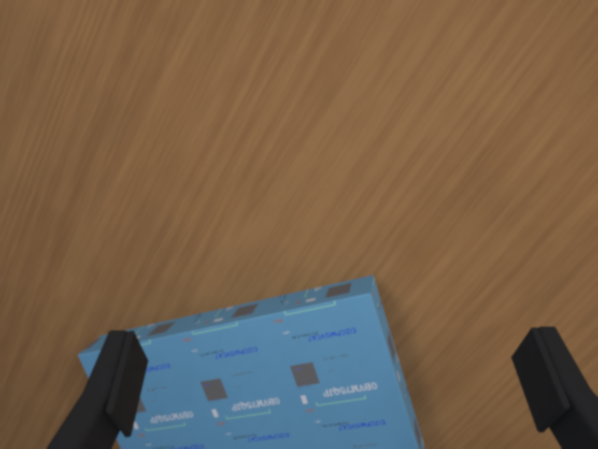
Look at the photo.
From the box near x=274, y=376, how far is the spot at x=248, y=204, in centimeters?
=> roughly 10.1 cm
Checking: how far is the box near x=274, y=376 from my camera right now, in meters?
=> roughly 0.268 m
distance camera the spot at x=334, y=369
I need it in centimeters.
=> roughly 25.9 cm
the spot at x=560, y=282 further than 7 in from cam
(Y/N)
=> Y
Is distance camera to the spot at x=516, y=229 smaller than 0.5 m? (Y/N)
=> Y
